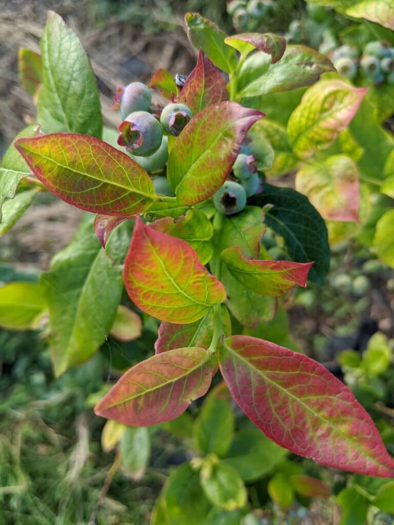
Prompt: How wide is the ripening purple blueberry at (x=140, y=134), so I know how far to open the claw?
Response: 1.3 cm.

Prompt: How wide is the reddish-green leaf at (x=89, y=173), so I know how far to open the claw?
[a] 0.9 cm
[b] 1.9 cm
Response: b

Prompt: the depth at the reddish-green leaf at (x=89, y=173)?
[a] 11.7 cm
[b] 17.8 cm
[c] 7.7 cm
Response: b

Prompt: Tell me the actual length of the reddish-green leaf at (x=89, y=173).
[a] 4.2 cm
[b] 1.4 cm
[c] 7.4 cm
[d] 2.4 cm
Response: a

